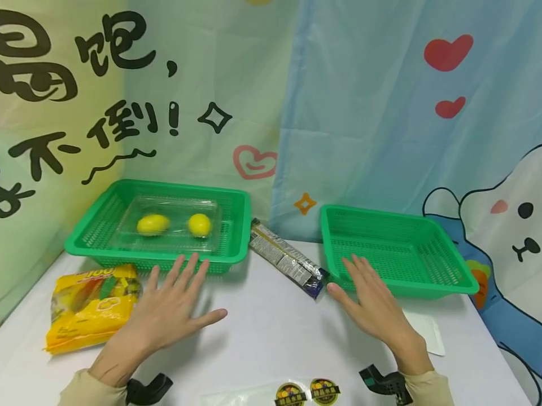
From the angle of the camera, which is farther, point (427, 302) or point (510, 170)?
point (427, 302)

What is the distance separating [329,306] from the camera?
2.043ft

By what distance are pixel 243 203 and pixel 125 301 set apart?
1.139ft

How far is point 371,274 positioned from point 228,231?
1.286 ft

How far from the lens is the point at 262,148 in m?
0.667

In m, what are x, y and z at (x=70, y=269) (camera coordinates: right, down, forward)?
(-0.427, 0.158, 0.616)

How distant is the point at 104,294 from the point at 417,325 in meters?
0.651

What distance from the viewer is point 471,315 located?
2.118 ft

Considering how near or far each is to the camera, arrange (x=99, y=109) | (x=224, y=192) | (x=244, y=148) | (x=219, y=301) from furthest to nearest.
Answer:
(x=224, y=192), (x=244, y=148), (x=219, y=301), (x=99, y=109)

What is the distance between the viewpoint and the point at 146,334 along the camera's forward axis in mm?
388

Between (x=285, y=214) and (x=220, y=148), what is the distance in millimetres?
267

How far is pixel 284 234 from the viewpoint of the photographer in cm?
82.1

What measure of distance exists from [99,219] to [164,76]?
364mm

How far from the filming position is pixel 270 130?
636 mm

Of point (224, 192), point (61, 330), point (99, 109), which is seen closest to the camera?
point (61, 330)

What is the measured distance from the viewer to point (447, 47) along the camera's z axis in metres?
0.475

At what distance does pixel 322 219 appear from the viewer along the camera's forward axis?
27.77 inches

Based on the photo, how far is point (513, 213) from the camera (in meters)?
0.603

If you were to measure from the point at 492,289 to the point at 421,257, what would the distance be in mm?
172

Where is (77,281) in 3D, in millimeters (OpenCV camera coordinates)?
(-357, 162, 532)

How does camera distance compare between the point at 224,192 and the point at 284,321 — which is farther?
the point at 224,192

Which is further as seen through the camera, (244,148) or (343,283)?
(244,148)

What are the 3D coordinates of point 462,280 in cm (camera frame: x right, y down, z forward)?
(43.9, 19.7, 61.9)
